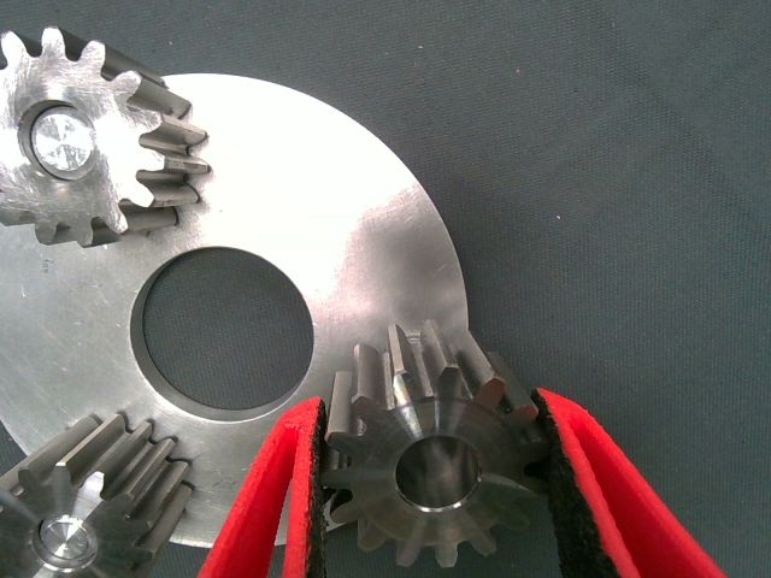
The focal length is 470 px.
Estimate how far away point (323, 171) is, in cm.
12.4
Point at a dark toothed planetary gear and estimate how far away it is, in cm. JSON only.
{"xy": [435, 436], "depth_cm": 8.8}
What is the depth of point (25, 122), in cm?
9.2
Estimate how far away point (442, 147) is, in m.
0.129
